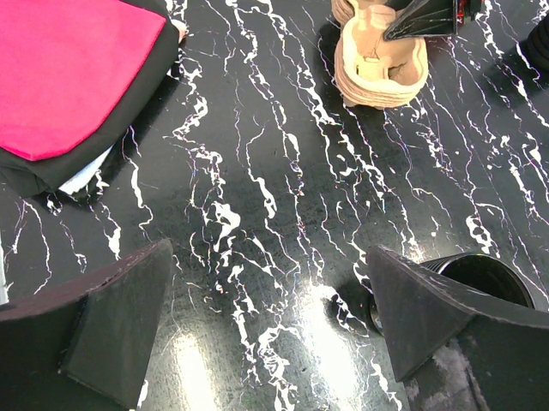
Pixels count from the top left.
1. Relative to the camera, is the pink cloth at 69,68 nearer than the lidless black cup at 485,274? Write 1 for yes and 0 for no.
0
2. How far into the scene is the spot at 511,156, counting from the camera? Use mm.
465 mm
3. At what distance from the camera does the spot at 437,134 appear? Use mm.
459 mm
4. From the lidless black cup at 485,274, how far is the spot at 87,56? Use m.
0.46 m
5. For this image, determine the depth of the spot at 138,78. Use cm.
39 cm
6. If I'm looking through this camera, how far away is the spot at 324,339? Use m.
0.36 m
